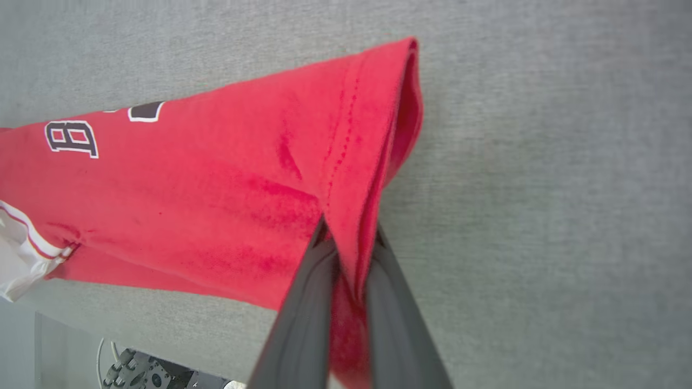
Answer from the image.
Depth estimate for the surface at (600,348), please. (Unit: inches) 4.4 inches
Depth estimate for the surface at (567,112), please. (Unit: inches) 4.5 inches
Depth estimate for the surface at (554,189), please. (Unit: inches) 4.5 inches
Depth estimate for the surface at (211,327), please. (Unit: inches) 7.0 inches
